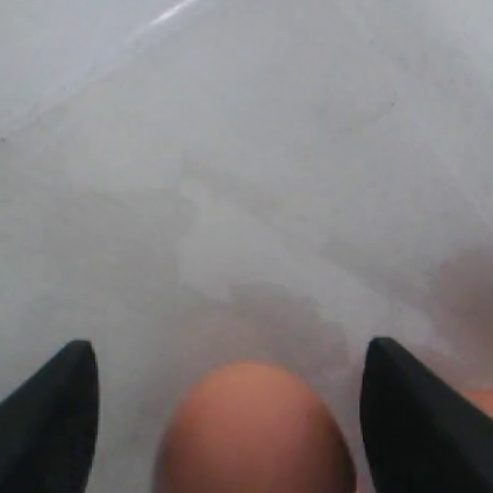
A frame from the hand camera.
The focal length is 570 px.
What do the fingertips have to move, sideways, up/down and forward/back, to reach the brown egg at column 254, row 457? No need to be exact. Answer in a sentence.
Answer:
The displacement from the fingertips to the brown egg at column 254, row 457 in the end-effector frame is 0 cm to the right, 0 cm down and 2 cm back.
